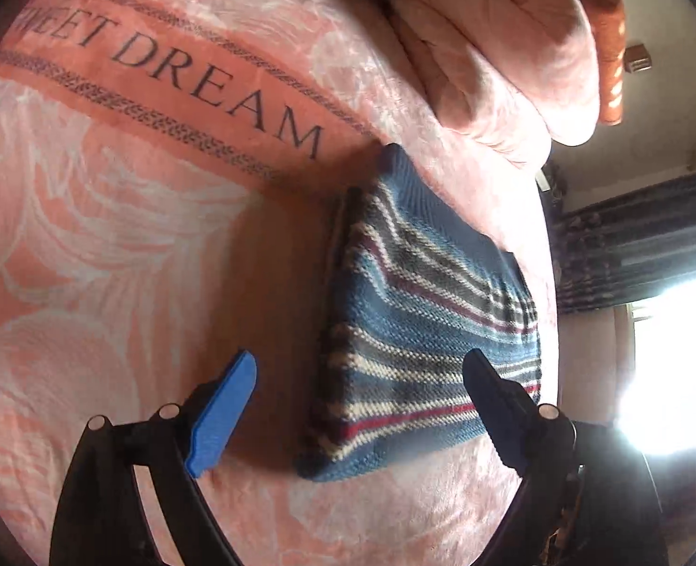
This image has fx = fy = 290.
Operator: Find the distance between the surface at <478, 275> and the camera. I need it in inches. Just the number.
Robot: 12.3
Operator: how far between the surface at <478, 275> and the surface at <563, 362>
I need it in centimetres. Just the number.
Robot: 242.8
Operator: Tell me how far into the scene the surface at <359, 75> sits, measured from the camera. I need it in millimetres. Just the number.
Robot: 287
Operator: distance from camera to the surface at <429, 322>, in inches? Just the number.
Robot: 9.3
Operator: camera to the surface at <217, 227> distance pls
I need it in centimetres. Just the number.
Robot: 16.6
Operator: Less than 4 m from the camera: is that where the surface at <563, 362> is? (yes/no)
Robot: yes
